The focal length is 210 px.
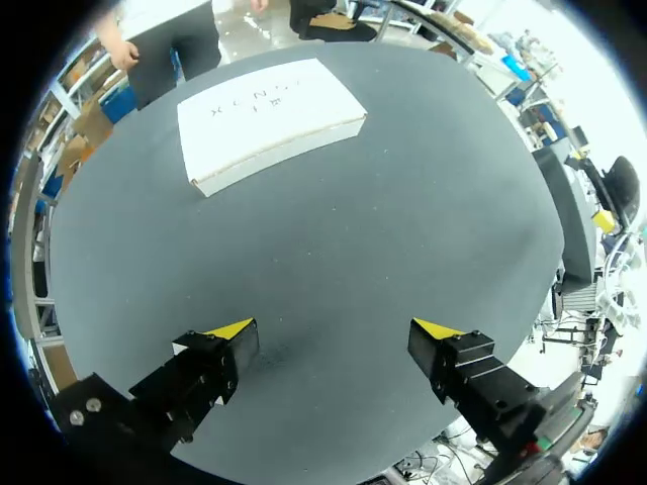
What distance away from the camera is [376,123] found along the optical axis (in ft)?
0.84

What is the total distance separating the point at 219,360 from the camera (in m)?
0.07

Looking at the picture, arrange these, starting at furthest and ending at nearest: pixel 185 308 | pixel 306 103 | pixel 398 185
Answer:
pixel 398 185 → pixel 306 103 → pixel 185 308

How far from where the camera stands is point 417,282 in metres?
0.23

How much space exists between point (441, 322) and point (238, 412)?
260 millimetres

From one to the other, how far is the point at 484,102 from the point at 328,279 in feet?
1.94

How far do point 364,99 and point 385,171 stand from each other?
0.13m

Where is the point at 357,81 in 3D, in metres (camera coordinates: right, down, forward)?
(0.040, -0.278, 0.269)

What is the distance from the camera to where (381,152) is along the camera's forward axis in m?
0.25

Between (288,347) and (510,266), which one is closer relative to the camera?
(288,347)

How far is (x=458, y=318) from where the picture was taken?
229 millimetres

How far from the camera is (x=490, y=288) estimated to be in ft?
0.81

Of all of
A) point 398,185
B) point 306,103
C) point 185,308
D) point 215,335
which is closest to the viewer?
point 215,335

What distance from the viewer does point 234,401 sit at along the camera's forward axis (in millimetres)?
170

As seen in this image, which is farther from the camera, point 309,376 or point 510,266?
point 510,266

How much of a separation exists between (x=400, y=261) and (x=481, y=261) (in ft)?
0.45

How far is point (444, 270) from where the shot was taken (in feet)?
0.77

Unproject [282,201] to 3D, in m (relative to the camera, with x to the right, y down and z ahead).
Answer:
(-0.053, -0.051, 0.217)

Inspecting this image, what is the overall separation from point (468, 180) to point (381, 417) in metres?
0.35

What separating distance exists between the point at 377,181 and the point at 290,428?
0.31 m

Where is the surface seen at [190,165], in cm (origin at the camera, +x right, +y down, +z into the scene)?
(-14.2, -8.5, 16.6)

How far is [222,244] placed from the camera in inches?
7.85

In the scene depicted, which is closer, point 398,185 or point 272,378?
point 272,378
